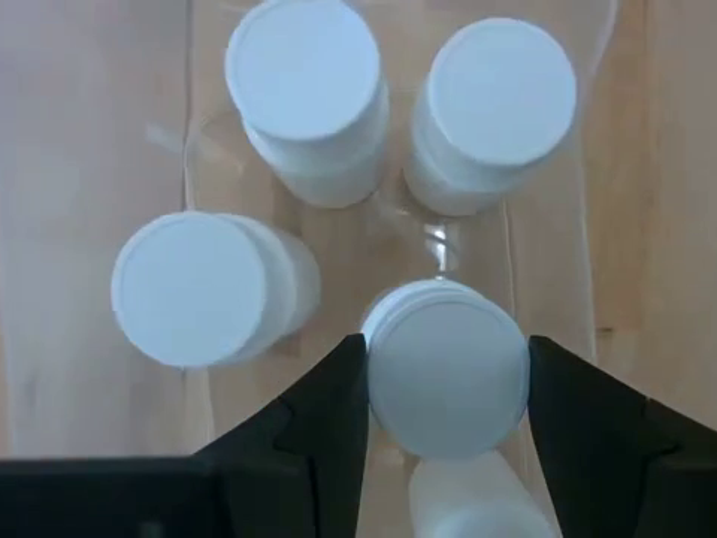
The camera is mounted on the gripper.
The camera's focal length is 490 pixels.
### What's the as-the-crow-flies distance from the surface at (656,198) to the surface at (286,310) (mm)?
About 156 millimetres

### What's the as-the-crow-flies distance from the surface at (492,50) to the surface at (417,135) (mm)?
About 32 millimetres

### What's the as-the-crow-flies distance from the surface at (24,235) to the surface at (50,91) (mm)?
About 56 millimetres

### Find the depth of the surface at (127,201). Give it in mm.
About 195 millimetres

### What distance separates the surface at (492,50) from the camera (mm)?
About 108 millimetres

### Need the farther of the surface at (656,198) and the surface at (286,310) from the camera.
The surface at (656,198)

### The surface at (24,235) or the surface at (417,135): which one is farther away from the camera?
The surface at (24,235)

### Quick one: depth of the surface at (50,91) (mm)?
About 197 millimetres

